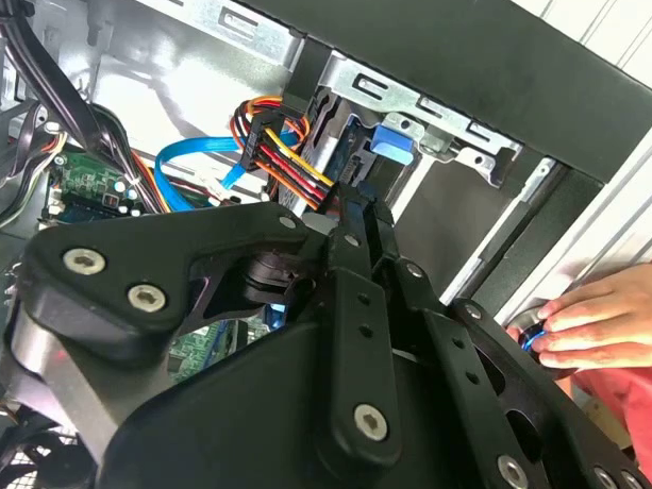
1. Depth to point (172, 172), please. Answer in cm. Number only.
32.4
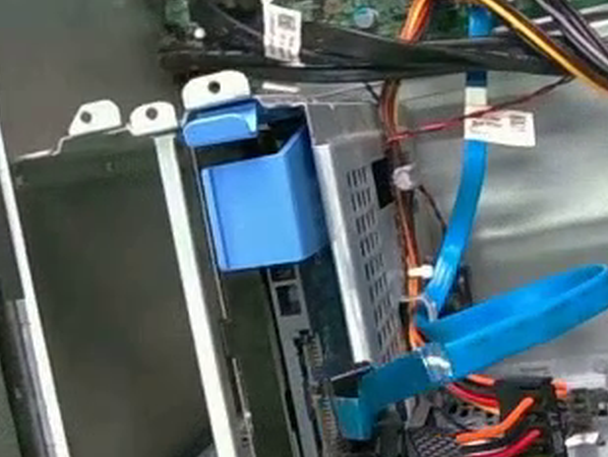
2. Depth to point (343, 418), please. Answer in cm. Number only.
14.6
